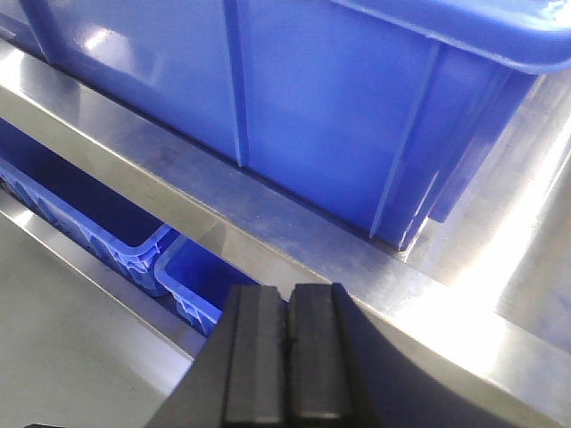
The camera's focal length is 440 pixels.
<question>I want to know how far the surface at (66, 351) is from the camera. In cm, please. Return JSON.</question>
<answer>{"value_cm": 91.5}</answer>
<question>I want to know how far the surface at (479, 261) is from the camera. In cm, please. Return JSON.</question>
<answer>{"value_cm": 26.9}</answer>
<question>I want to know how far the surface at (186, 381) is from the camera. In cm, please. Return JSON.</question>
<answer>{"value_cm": 7.8}</answer>
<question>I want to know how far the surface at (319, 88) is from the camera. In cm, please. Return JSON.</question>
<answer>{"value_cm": 22.3}</answer>
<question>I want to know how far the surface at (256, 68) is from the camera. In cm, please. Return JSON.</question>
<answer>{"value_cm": 23.8}</answer>
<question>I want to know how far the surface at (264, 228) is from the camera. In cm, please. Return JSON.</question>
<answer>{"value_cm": 25.7}</answer>
